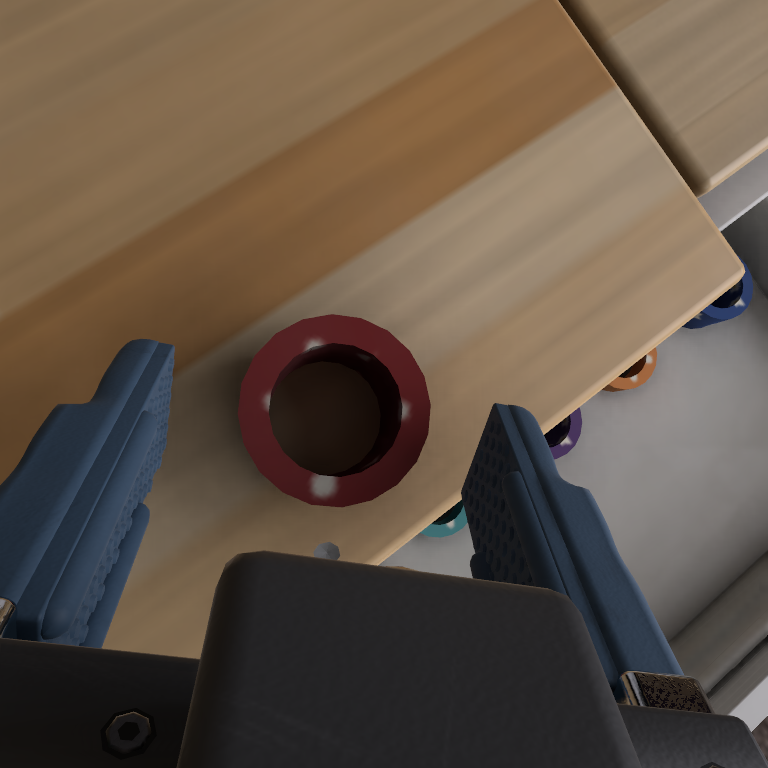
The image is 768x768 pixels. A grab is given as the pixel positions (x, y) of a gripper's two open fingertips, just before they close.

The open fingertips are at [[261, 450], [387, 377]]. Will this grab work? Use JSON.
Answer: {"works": false, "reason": "too_narrow"}

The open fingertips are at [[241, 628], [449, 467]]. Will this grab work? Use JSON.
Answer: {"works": false, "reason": "slips"}

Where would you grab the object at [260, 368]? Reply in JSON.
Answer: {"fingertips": [[257, 310], [398, 521]]}

